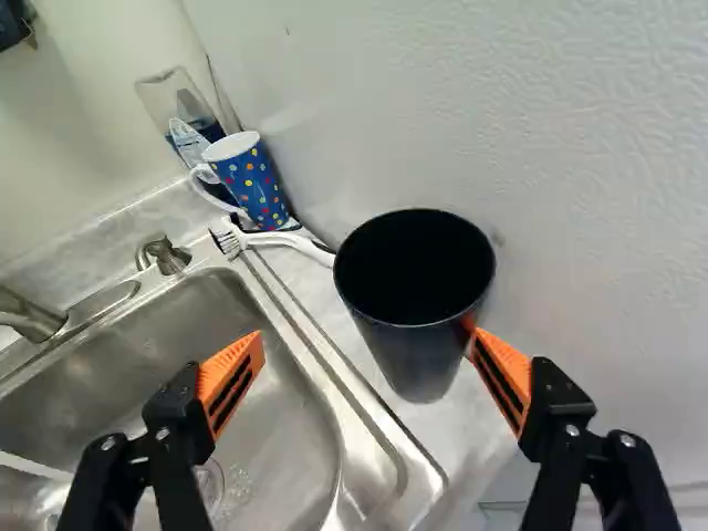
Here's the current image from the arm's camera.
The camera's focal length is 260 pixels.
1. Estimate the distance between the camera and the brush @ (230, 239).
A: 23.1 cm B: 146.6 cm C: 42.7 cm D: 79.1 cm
C: 42.7 cm
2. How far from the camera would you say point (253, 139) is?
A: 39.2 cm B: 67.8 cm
A: 39.2 cm
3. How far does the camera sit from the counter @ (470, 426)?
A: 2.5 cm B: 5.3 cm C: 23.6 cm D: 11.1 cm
C: 23.6 cm
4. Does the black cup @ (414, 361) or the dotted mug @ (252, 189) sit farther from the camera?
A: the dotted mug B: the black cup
A: the dotted mug
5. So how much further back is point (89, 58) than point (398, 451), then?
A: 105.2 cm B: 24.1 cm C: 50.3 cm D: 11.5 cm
D: 11.5 cm
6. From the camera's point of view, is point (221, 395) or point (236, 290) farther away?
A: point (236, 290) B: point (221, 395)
A: point (236, 290)
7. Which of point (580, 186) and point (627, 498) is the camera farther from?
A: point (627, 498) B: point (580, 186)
B: point (580, 186)
